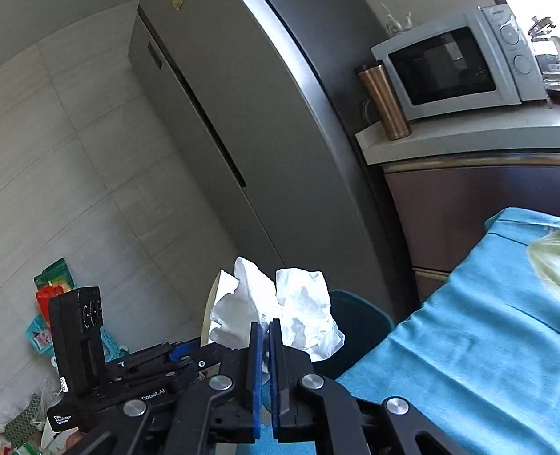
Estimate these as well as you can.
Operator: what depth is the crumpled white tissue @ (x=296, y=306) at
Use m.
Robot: Somewhere near 0.124 metres.
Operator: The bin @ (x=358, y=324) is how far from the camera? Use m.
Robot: The bin @ (x=358, y=324) sits about 0.396 metres away.
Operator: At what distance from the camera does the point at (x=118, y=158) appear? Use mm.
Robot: Roughly 1160 millimetres.
